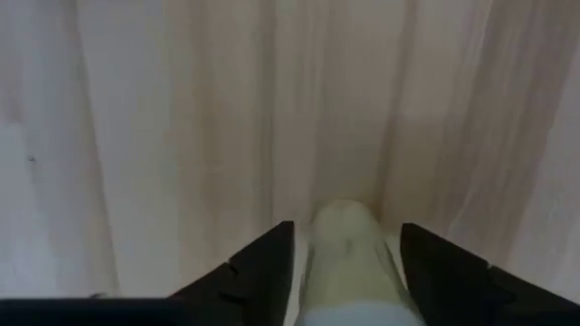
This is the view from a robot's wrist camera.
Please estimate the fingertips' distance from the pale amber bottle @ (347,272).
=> Estimated at 0.037 meters.
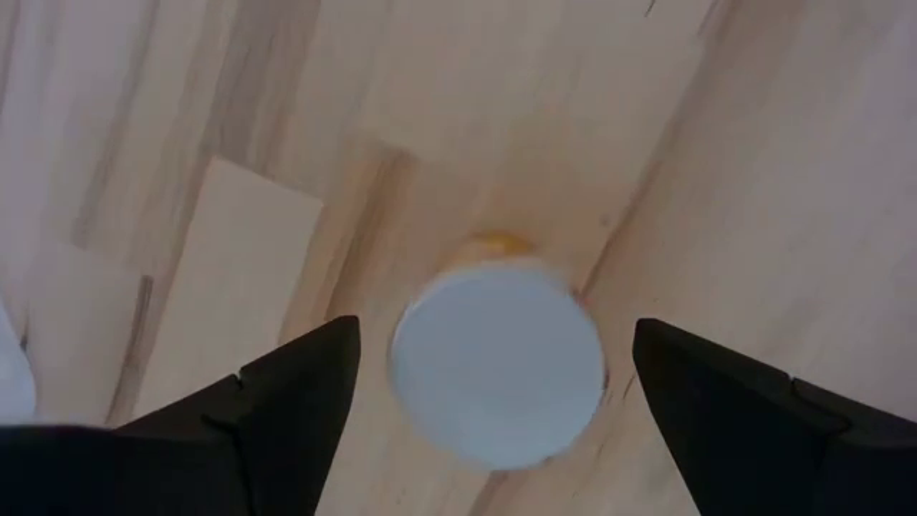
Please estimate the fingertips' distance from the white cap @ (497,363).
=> Estimated at 0.015 meters.
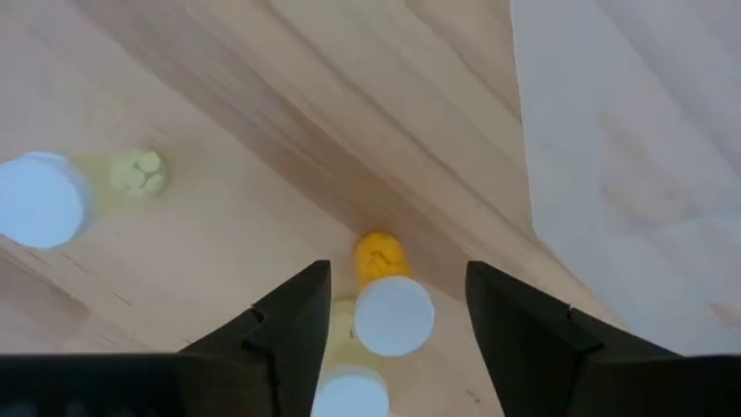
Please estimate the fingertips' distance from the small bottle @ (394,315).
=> Estimated at 0.020 meters.
